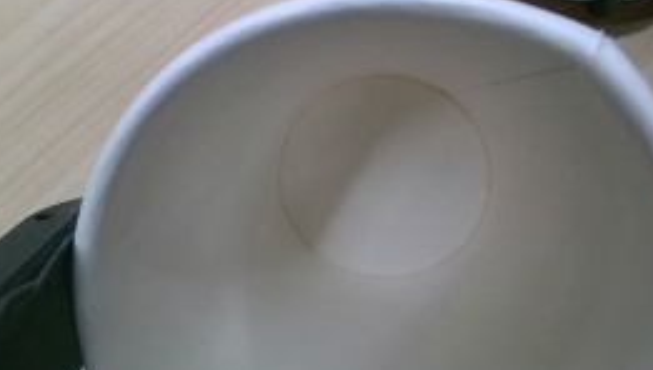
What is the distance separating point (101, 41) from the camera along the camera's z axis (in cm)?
20.5

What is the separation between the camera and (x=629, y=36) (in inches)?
8.51

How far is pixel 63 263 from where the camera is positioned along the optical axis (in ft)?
0.236

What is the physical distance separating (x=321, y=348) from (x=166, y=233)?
37 millimetres

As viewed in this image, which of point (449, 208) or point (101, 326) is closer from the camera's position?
point (101, 326)

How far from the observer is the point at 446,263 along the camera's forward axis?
0.367 feet

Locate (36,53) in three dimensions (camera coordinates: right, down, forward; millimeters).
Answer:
(-113, -51, 202)

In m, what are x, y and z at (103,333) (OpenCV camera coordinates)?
(-0.033, 0.022, 0.077)

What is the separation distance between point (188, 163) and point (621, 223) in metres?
0.061

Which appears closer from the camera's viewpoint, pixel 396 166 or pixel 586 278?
pixel 586 278

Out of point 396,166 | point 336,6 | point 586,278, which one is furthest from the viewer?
point 396,166

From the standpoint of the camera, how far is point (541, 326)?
3.49 inches

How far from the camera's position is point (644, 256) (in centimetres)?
7.1

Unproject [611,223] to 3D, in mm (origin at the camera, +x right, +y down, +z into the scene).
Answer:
(39, 5, 76)

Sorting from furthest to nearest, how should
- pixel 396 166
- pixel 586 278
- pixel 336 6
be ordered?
pixel 396 166 → pixel 586 278 → pixel 336 6

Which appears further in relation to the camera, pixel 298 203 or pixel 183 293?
pixel 298 203

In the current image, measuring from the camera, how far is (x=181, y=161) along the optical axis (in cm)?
8.1

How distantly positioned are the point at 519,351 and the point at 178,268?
2.26 inches

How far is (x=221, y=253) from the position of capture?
9.7cm

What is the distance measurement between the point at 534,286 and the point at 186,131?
2.42 inches

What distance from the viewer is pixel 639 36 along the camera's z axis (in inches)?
8.52
